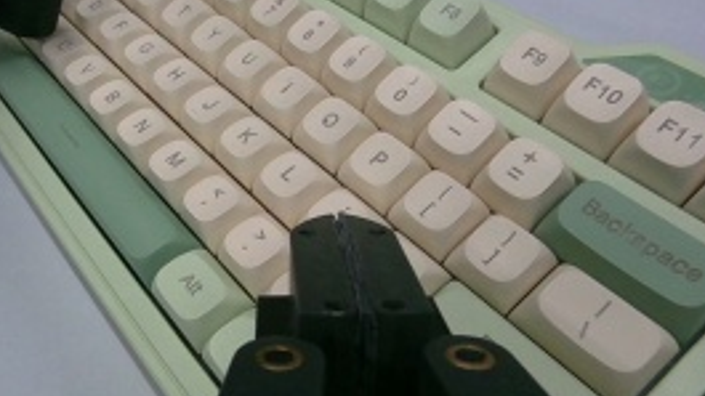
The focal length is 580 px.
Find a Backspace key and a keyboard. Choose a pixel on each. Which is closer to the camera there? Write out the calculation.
Backspace key: at (642, 259), depth ≈ 11.6 cm
Keyboard: at (682, 89), depth ≈ 14.0 cm
Depths: 11.6 < 14.0
Closer: Backspace key
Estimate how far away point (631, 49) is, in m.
0.151
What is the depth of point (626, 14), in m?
0.199
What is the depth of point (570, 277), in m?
0.119
